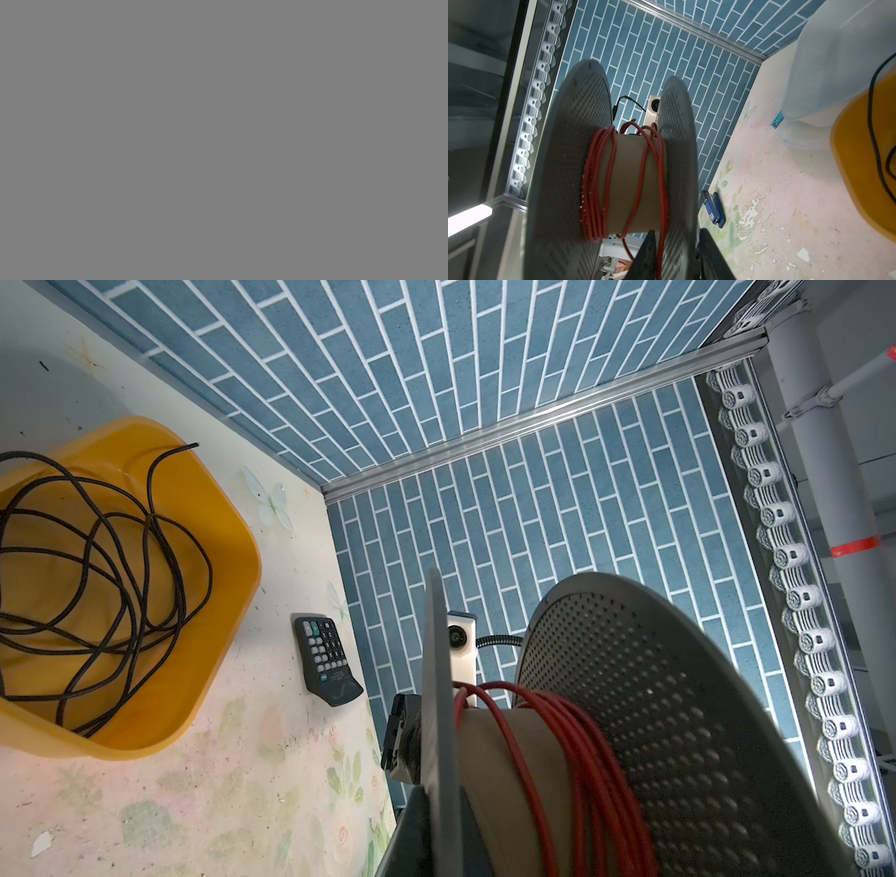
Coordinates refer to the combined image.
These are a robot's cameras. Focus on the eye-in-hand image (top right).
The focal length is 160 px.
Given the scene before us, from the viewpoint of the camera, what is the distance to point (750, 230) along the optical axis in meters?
0.382

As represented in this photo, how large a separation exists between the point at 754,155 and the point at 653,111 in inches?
13.65

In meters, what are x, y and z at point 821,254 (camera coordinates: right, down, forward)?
(0.210, 0.145, 0.227)

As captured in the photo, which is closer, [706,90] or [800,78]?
[800,78]

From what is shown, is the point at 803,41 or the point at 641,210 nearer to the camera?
the point at 641,210

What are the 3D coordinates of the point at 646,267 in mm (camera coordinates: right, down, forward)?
(-12, 48, 66)

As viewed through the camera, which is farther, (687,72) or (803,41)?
(687,72)

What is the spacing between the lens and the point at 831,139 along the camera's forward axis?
0.203m

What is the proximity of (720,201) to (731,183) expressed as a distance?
0.081 metres

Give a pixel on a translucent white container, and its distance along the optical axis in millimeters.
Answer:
(836, 61), 317 millimeters

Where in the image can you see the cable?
[593,181]

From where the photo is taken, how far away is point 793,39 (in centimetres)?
53.8

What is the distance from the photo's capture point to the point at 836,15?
317mm

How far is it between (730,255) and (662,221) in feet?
1.385

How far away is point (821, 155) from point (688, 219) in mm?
325

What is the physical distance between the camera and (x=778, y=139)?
1.319 feet

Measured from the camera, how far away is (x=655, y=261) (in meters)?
0.084

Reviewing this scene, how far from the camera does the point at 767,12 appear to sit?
1.583 ft

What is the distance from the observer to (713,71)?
0.725 metres
